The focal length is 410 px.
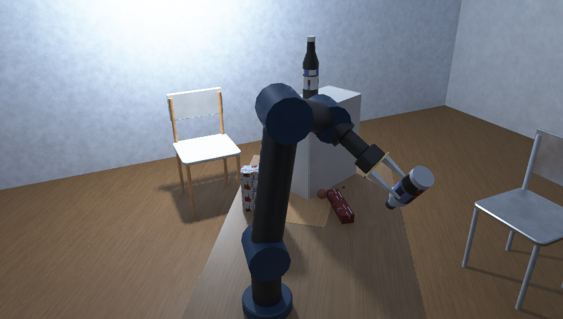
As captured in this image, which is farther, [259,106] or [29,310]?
[29,310]

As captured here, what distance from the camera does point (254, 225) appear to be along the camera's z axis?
0.975 metres

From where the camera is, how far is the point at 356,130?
1.684 meters

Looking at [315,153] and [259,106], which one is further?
[315,153]

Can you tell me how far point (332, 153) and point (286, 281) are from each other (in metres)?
0.594

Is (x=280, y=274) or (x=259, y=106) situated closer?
(x=259, y=106)

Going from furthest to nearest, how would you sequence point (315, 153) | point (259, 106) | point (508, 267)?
1. point (508, 267)
2. point (315, 153)
3. point (259, 106)

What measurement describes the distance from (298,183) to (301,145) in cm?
16.6

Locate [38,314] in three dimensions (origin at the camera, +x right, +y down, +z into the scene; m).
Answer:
(-1.344, 0.858, 2.282)

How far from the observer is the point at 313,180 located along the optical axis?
1572mm

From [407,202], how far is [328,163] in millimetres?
589

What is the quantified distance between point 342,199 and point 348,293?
0.440 metres

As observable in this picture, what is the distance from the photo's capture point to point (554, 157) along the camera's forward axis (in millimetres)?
2296

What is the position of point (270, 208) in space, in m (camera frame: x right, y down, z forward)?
(-0.025, 0.111, 0.934)

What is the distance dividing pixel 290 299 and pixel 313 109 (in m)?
0.505

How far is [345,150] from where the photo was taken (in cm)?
166.9

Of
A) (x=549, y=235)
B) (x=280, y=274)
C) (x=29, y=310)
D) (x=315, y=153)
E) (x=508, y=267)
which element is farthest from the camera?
(x=508, y=267)

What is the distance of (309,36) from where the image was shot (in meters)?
1.479

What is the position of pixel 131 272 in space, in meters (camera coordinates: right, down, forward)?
(-0.940, 0.708, 2.577)

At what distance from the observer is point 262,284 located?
1026 mm

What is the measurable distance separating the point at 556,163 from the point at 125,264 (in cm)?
263.9

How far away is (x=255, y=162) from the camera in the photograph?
189.6 centimetres

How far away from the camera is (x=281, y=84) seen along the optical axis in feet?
2.949
